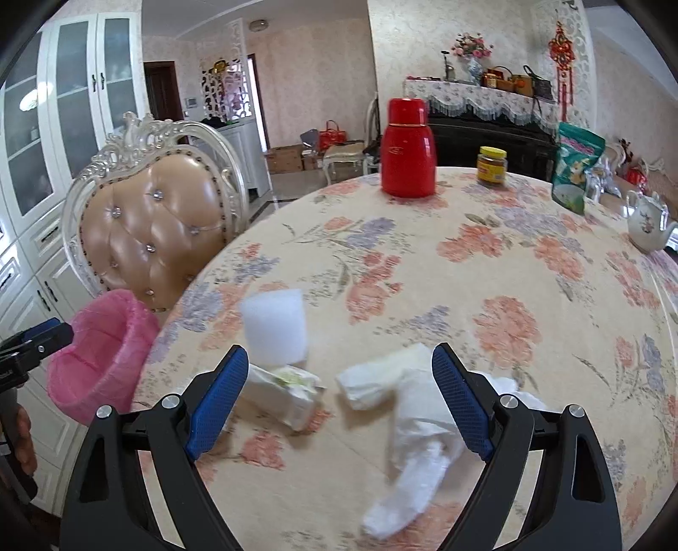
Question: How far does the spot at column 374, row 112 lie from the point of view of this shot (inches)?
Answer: That's 90.6 in.

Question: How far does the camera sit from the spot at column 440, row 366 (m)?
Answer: It's 0.103 m away.

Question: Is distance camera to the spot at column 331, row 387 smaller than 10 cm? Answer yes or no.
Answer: No

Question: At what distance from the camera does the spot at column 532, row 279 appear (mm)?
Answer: Estimated at 319 mm.

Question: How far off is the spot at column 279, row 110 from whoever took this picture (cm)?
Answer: The spot at column 279, row 110 sits about 337.8 cm away.

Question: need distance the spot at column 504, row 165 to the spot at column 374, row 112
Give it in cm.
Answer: 224.1 cm

